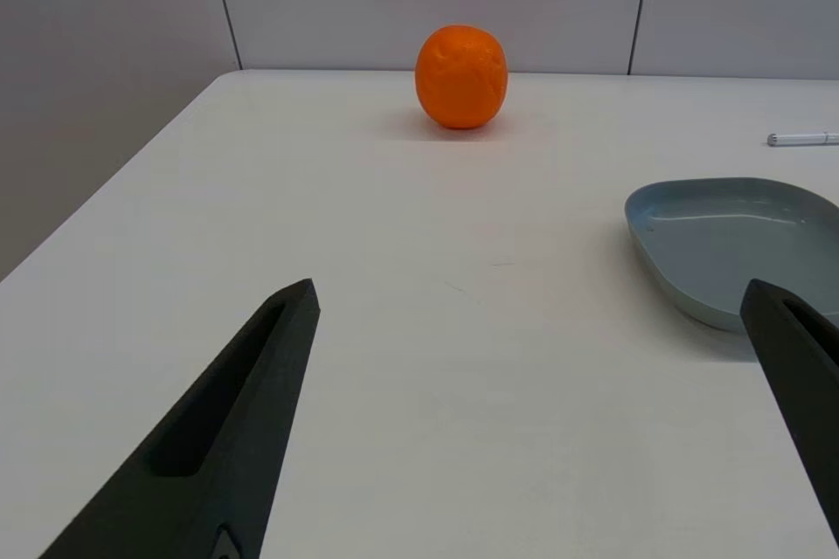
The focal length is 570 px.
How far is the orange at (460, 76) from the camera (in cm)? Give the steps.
Real span: about 7.2 cm
Edge pixels: (414, 76), (507, 76)
Span in the image = 507 - 414 = 93 px
Distance from the camera = focal length * real span / span in the image = 570 * 7.2 / 93 = 44.1 cm
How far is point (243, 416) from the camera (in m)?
0.082
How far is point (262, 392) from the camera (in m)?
0.089
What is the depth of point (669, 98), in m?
0.534
